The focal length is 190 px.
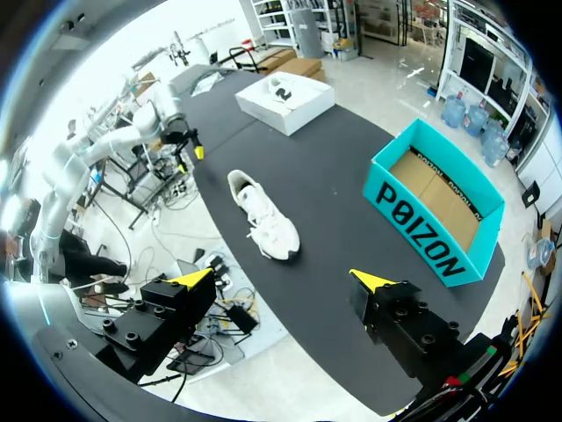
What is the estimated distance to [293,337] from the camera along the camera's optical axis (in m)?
0.396

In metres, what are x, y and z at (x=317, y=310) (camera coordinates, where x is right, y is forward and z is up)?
(0.089, 0.415, -0.263)

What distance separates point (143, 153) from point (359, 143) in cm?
252.9

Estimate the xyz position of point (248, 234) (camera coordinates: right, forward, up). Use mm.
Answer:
(-101, 551, -81)

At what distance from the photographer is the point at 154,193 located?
1792 mm

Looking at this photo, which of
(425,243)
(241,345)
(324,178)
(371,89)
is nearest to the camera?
(425,243)

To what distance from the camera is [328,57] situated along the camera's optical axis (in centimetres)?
265.8

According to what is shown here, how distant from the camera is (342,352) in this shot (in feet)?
1.138

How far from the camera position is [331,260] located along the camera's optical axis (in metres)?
0.463

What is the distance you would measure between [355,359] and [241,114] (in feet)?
3.537

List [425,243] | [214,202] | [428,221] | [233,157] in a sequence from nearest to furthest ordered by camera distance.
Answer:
[428,221] → [425,243] → [214,202] → [233,157]

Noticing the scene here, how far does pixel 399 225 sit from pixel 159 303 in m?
0.519

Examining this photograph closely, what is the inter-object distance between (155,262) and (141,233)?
0.493m

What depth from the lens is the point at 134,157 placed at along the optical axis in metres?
1.633

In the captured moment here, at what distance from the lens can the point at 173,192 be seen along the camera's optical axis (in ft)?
5.869

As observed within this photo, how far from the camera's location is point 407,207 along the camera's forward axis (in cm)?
35.8

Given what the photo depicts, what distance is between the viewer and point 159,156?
2.065 meters

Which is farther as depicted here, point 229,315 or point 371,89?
point 371,89

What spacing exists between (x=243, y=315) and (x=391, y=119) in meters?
2.301

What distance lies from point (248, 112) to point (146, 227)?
1.811m

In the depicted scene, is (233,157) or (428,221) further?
(233,157)

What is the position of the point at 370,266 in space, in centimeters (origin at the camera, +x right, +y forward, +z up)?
(22.9, 43.1, -15.6)

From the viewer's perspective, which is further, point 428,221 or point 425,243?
point 425,243
